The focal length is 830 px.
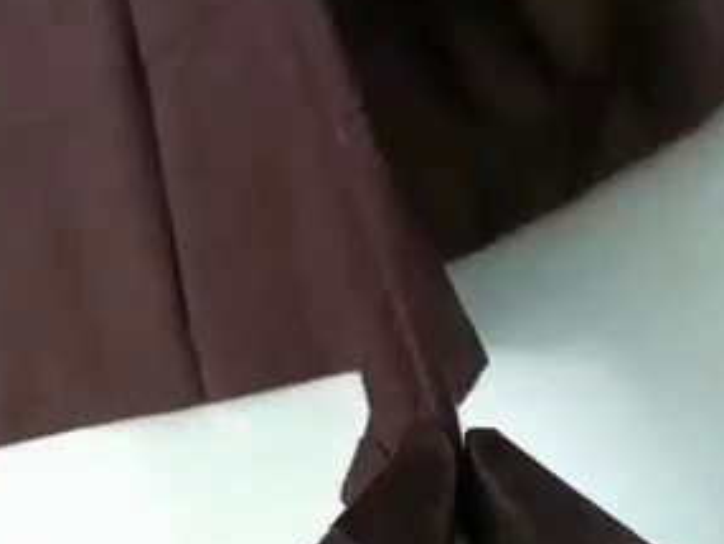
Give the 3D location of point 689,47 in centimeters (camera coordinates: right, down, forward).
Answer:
(7.2, -4.9, 18.1)

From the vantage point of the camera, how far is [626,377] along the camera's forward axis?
0.20 meters

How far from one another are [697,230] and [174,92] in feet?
0.50

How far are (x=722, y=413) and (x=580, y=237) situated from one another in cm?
5.2

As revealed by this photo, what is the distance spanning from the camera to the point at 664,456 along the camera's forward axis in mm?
192

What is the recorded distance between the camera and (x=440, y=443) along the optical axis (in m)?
0.10

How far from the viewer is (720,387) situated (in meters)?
0.18

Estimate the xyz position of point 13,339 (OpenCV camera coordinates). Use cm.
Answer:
(-12.8, 2.5, 30.4)

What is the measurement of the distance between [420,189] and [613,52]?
2.20 inches

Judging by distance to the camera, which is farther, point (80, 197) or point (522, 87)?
point (80, 197)

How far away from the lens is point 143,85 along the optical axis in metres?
0.26

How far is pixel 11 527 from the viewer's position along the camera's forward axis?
331mm

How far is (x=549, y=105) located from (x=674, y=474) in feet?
0.30

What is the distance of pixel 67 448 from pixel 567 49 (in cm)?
22.9

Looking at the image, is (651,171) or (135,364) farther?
(135,364)

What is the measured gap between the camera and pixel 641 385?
19.3 cm

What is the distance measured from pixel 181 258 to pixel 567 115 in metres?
0.12

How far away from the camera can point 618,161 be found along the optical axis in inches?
7.52

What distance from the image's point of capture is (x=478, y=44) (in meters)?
0.20

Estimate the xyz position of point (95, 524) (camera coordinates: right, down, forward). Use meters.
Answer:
(-0.100, 0.095, 0.304)

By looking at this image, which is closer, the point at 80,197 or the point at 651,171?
the point at 651,171
